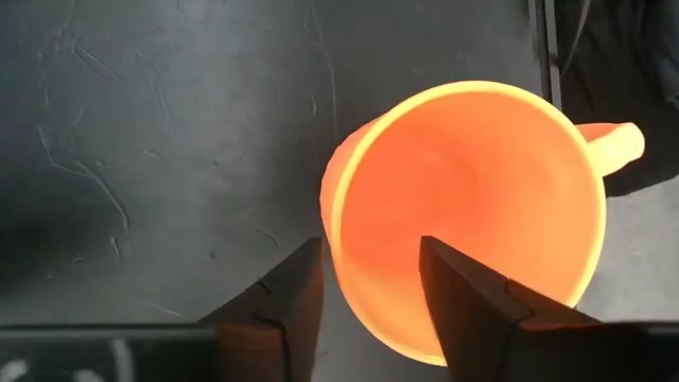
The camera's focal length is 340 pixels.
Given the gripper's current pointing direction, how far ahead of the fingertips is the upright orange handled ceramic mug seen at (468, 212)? Estimated 1.9 in.
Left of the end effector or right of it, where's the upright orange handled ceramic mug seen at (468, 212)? Right, as far as I can tell.
